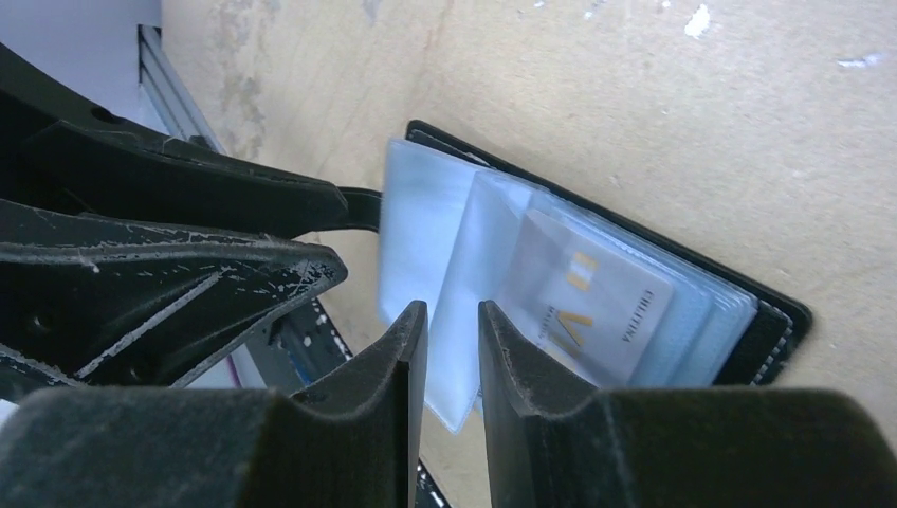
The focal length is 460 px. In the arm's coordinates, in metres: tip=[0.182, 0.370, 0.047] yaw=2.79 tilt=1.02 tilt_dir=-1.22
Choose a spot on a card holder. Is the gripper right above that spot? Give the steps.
Card holder: pixel (776, 330)
Where the gripper would land: (499, 295)
Error right in the image ≈ 0.083 m
Error up in the image ≈ 0.005 m (measured in the arm's xy plane; from this camera angle, the point appears below the landing spot)
Image right, in the arm's axes = (cos(yaw), sin(yaw)) = (cos(2.79), sin(2.79)) = (-0.939, 0.344)
Image up, in the arm's axes = (-sin(yaw), cos(yaw)) = (-0.344, -0.939)
Move = error right · image right + error up · image up = 0.083 · (-0.939, 0.344) + 0.005 · (-0.344, -0.939) = (-0.080, 0.024) m
Target = tip + move = (0.182, 0.370) + (-0.080, 0.024) = (0.102, 0.394) m
Distance to move = √((-0.080)² + 0.024²) = 0.084 m
Lined up (within 0.02 m)? 0.084 ≥ 0.02, so no
